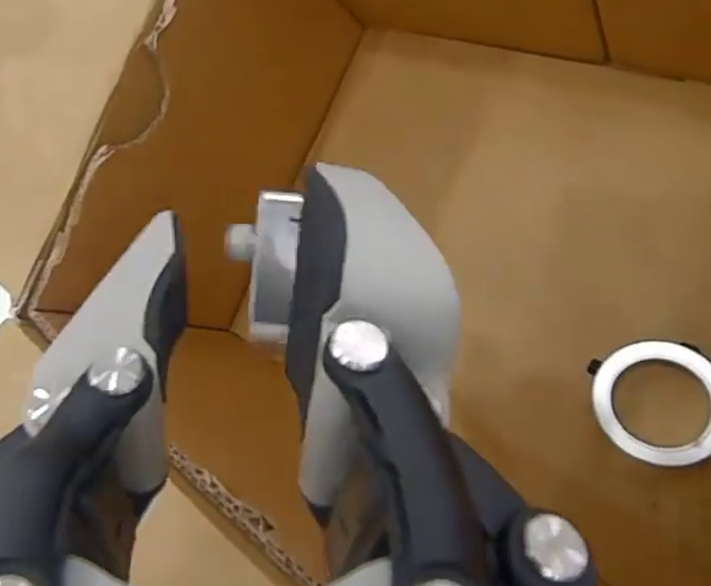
Prompt: If I'm looking through this camera, how far away is the surface at (x=616, y=131)?
A: 57.9 centimetres B: 29.2 centimetres
Response: B: 29.2 centimetres

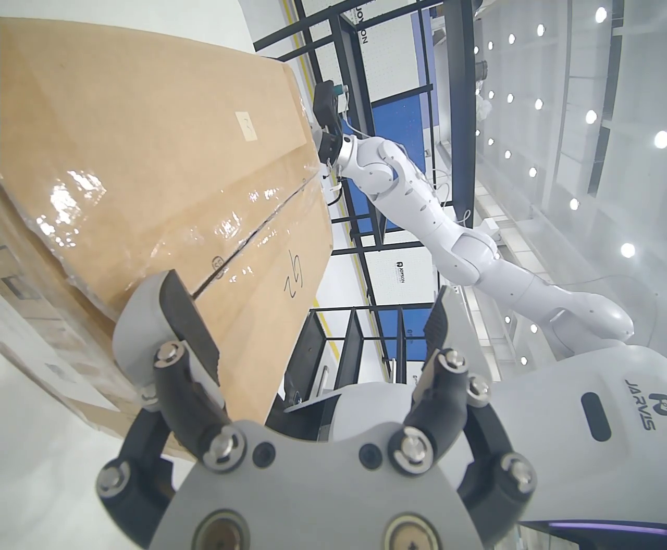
Prompt: If I'm looking through this camera, how far away is the surface at (x=390, y=294)?
A: 383.8 centimetres B: 567.4 centimetres C: 259.6 centimetres
Response: A: 383.8 centimetres

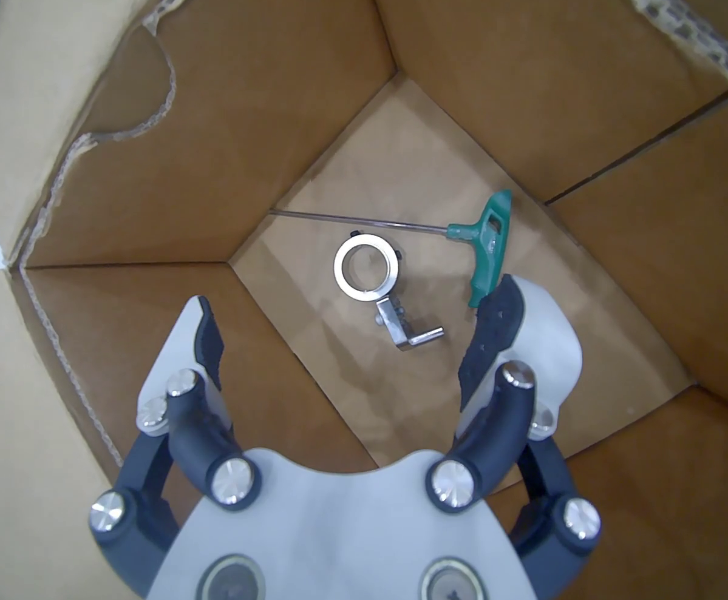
Prompt: If I'm looking through this camera, how far away is the surface at (x=370, y=351)?
A: 13.4 centimetres B: 23.6 centimetres C: 7.6 centimetres
Response: B: 23.6 centimetres

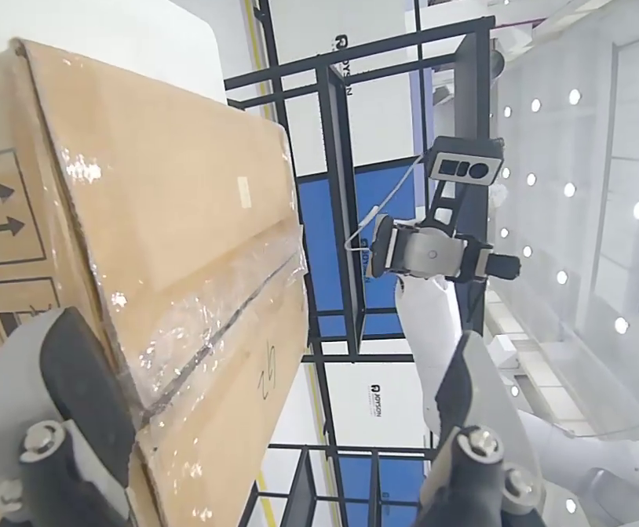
Prompt: If I'm looking through this camera, how far away is the surface at (x=318, y=235)?
A: 171.6 centimetres B: 327.1 centimetres
Response: B: 327.1 centimetres

